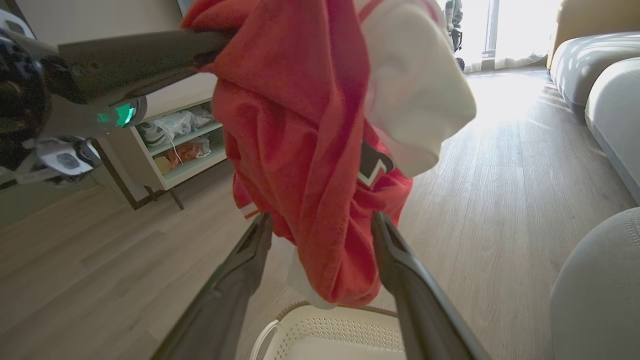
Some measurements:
From the camera's viewpoint, the farther of the point at [527, 316] and the point at [455, 172] is the point at [455, 172].
Depth comparison of the point at [555, 144] and the point at [467, 66]: the farther is the point at [467, 66].
The image puts the point at [165, 140] at a depth of 1.34 meters.
